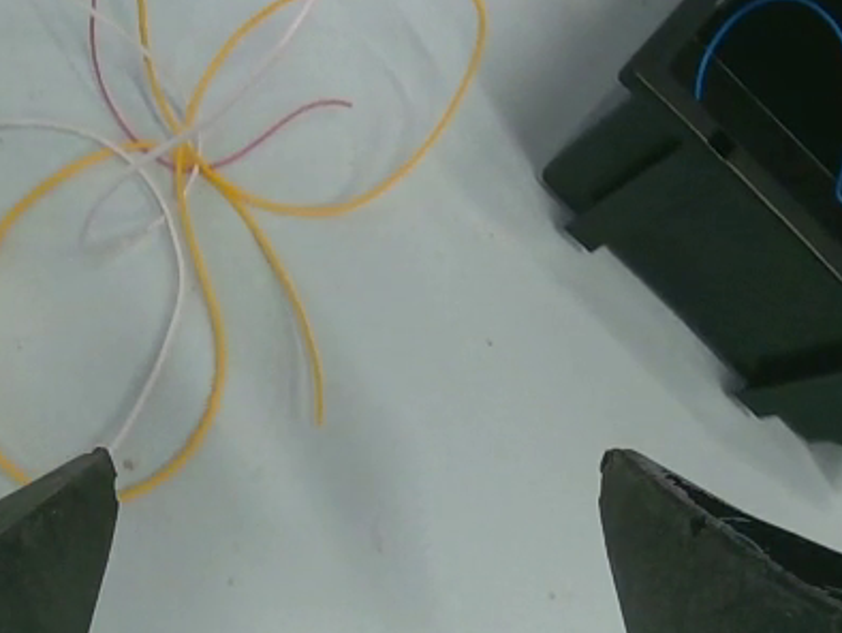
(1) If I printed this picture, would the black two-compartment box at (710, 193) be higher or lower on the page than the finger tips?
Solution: higher
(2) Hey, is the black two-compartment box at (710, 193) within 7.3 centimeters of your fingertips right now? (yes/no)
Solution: no
